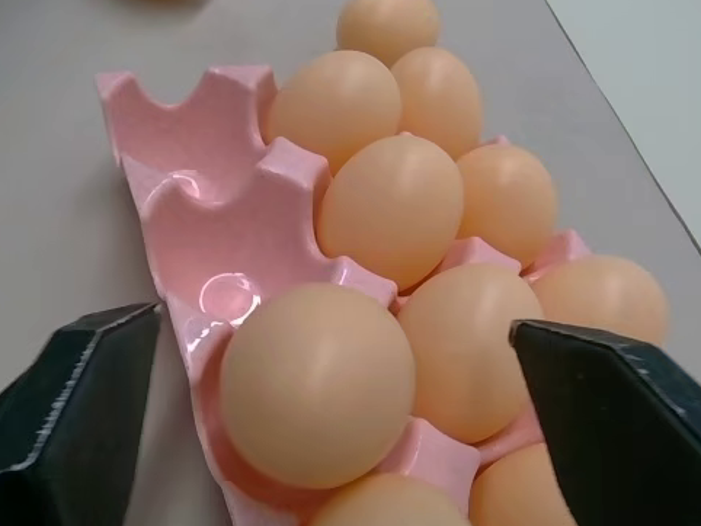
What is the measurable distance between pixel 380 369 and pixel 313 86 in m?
0.098

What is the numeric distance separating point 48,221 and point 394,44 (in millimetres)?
147

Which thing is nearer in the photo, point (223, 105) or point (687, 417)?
point (687, 417)

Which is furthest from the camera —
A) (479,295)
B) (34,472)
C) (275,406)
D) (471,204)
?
(471,204)

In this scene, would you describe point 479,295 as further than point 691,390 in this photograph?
Yes

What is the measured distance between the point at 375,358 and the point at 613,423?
0.051 meters

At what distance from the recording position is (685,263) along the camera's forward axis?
0.259 metres

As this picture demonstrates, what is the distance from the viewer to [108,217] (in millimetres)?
169

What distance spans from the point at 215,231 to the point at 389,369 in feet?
0.229

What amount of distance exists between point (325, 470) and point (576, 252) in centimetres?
11.4

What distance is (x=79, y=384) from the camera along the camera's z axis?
63 millimetres

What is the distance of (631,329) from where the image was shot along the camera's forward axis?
16.0cm

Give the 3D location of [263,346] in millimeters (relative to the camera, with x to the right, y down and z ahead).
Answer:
(-18, 17, 117)

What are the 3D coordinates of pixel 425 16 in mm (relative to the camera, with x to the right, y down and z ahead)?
(30, -100, 241)

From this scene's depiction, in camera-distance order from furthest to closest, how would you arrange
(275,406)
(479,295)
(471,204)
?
(471,204), (479,295), (275,406)

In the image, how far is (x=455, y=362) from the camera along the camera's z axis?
5.29 inches

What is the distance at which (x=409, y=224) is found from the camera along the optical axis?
15.2 cm

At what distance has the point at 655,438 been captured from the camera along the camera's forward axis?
68 millimetres

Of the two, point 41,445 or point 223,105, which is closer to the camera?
point 41,445

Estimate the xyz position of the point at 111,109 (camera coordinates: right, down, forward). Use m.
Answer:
(-0.068, -0.044, 0.161)

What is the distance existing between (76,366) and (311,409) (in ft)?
0.170

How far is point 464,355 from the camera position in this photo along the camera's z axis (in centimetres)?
13.4

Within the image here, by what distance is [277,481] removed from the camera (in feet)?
0.360
